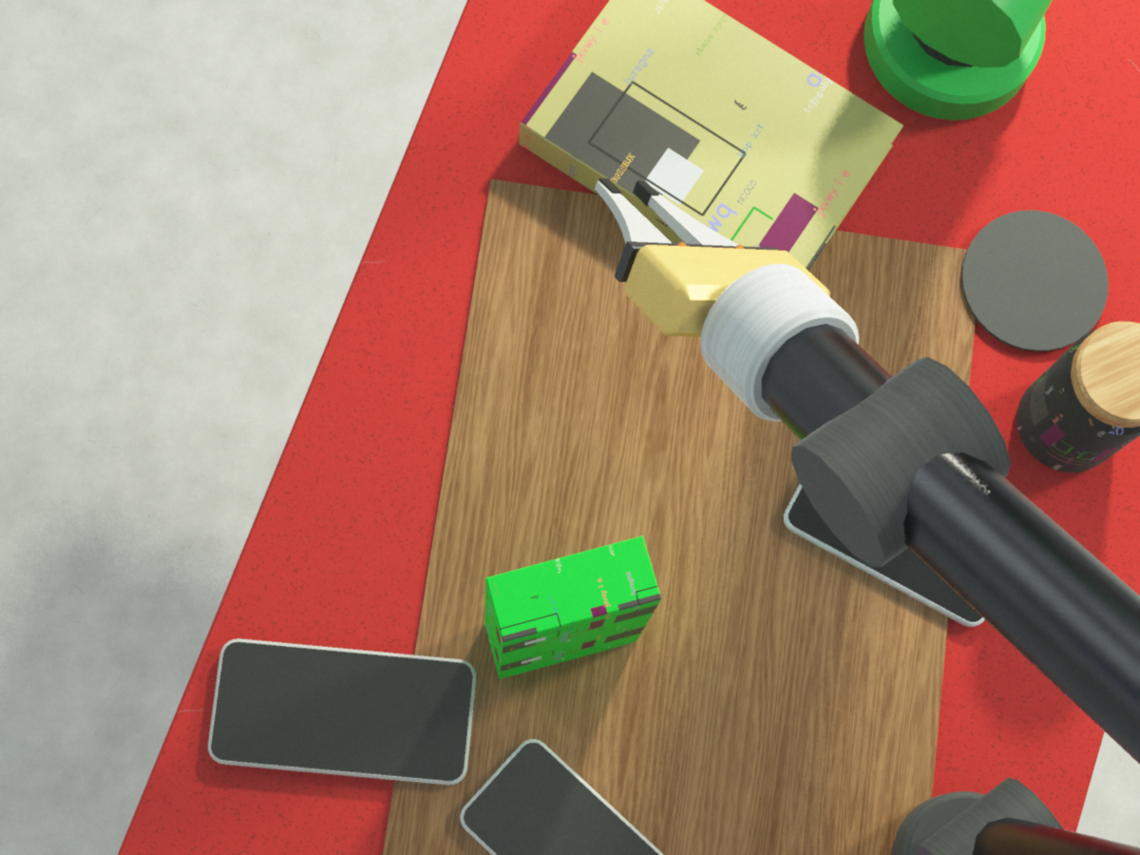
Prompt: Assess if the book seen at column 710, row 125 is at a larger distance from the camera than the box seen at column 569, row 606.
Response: Yep

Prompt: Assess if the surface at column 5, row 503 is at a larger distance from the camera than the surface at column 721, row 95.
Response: Yep

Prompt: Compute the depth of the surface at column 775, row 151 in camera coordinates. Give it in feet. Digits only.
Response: 4.1

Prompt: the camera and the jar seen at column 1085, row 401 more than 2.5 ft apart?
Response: Yep

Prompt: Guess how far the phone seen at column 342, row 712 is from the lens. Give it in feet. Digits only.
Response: 3.9

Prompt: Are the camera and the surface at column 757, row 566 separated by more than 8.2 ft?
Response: Nope

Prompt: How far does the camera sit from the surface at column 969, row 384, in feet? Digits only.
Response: 4.1

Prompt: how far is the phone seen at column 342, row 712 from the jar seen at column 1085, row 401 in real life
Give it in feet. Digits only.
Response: 1.6

